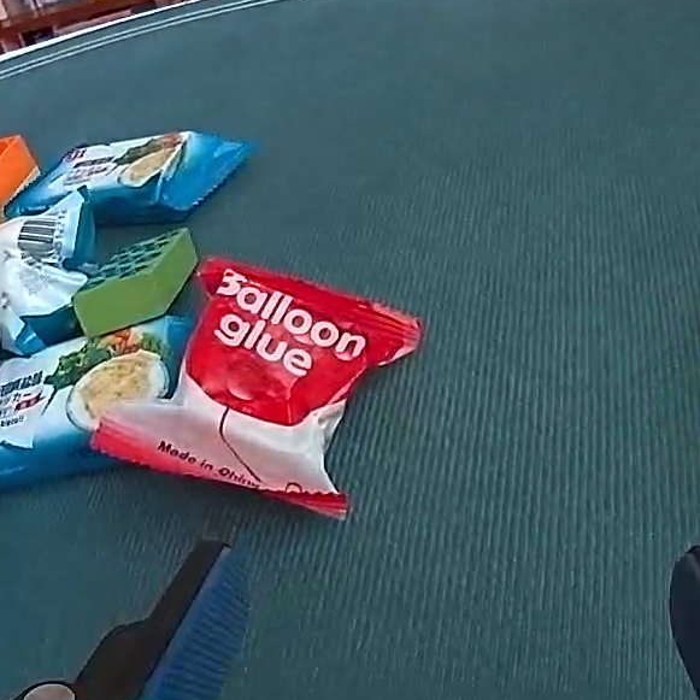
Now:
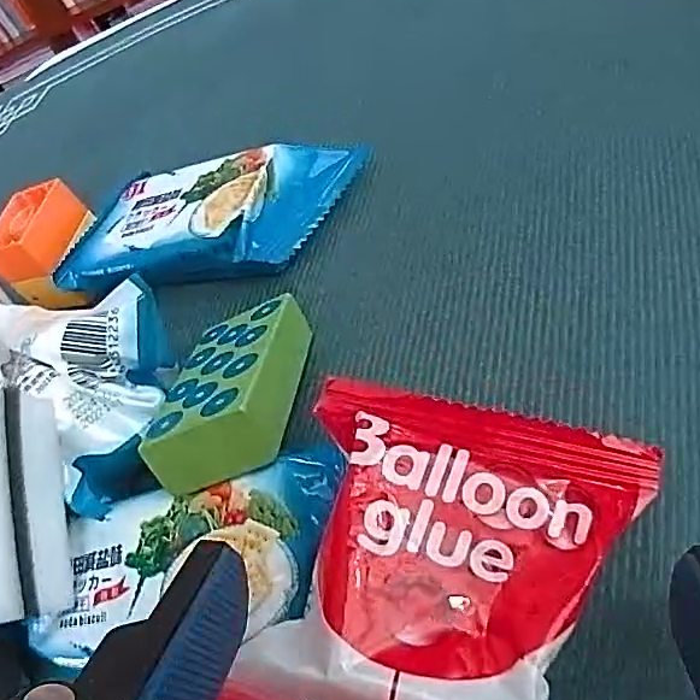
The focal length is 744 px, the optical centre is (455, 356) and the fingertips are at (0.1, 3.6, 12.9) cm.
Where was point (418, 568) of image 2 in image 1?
[249, 357]
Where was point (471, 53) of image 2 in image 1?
[347, 87]
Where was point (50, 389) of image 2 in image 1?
[7, 263]
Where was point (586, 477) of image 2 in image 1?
[366, 325]
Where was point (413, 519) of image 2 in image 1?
[251, 329]
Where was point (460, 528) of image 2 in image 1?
[280, 339]
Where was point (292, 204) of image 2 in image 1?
[197, 173]
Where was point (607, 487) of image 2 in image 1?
[380, 333]
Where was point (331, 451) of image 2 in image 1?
[202, 302]
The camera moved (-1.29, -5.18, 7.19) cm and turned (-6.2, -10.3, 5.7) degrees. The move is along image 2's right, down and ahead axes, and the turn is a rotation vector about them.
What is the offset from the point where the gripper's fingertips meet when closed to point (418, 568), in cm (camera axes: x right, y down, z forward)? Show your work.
In image 1: (249, 357)
Lens distortion: small
Without the rotation = (249, 357) rotated by (6.2, 10.3, -5.7) degrees = (384, 291)
Shift in y = 291 − 568 = -277 px
Pixels from centre = 291 − 356 = -65 px
Depth = (focal length × move down − pixels from centre × move ahead) ÷ shift = (744 × (-5.18) − (-65) × 7.19) ÷ (-277) = (-3853.92 − (-467.35)) ÷ (-277) = -3386.57 ÷ (-277) = 12.2 cm
Right of the camera = (x − centre x) × depth ÷ focal length = (418 − 455) × 12.2 ÷ 744 = -0.6 cm
Down from the camera = (y − centre y) × depth ÷ focal length = (568 − 356) × 12.2 ÷ 744 = 3.5 cm
From the fingertips = (right, down, depth) − fingertips = (-0.6, 3.5, 12.2) − (0.1, 3.6, 12.9) = (-0.7, -0.1, -0.7) cm
Between the fingers? yes
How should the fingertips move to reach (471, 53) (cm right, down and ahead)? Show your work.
In image 1: (347, 87)
Lens distortion: noticeable, but triangulation still works here
Without the rotation = (347, 87) rotated by (6.2, 10.3, -5.7) degrees = (449, 2)
Shift in y = 2 − 53 = -51 px
Pixels from centre = 2 − 356 = -354 px
Depth = (focal length × move down − pixels from centre × move ahead) ÷ shift = (744 × (-5.18) − (-354) × 7.19) ÷ (-51) = (-3853.92 − (-2545.26)) ÷ (-51) = -1308.66 ÷ (-51) = 25.7 cm
Right of the camera ≈ 0.6 cm
Down from the camera ≈ -11.1 cm
From the fingertips = (right, down, depth) − fingertips = (0.6, -11.1, 25.7) − (0.1, 3.6, 12.9) = (0.5, -14.7, 12.8) cm
Between the fingers? no
